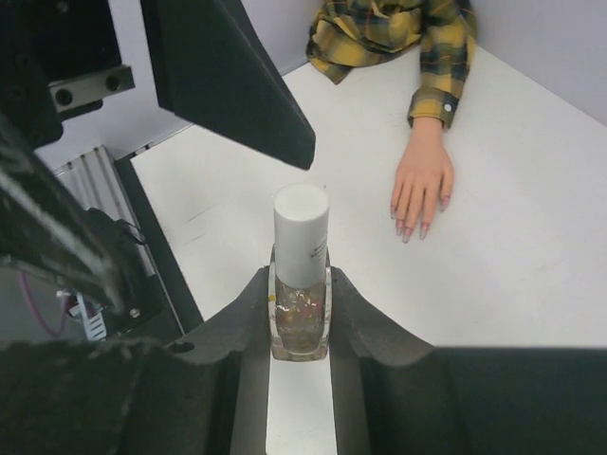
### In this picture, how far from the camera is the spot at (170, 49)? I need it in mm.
135 mm.

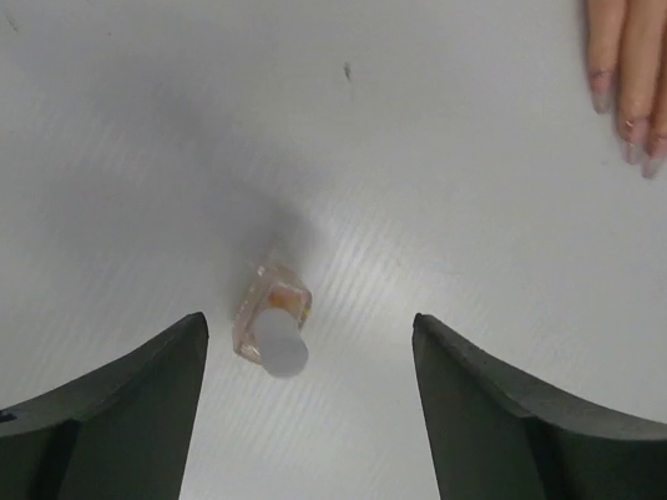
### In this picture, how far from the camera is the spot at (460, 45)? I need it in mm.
220 mm.

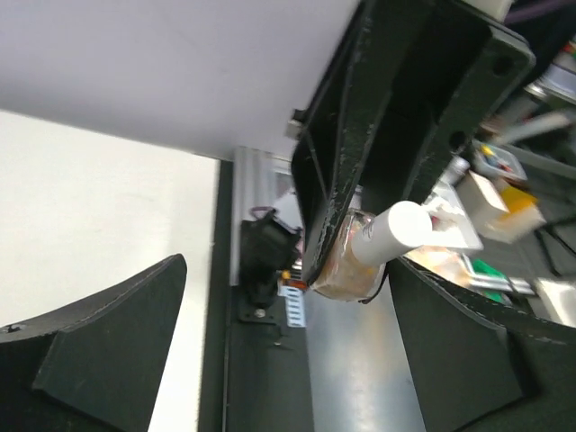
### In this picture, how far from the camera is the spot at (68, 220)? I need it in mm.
554 mm.

